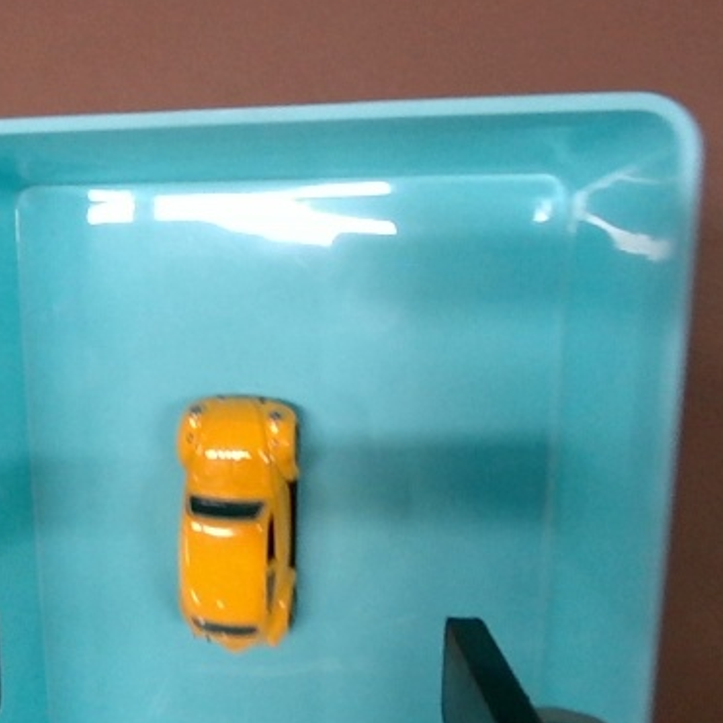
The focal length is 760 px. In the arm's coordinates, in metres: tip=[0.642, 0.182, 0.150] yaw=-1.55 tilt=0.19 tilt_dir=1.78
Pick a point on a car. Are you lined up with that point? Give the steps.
Car: pixel (239, 522)
Where the gripper would land: (315, 477)
Error right in the image ≈ -0.023 m
Error up in the image ≈ -0.008 m
Image right, in the arm's axes = (cos(yaw), sin(yaw)) = (cos(-1.55), sin(-1.55)) = (0.021, -1.000)
Image up, in the arm's axes = (-sin(yaw), cos(yaw)) = (1.000, 0.021)
Move = error right × image right + error up × image up = -0.023 × (0.021, -1.000) + (-0.008) × (1.000, 0.021) = (-0.008, 0.023) m
New position = tip + move = (0.642, 0.182) + (-0.008, 0.023) = (0.634, 0.205) m
Length of the move = √((-0.008)² + 0.023²) = 0.024 m
Lined up (within 0.02 m)? 0.024 ≥ 0.02, so no
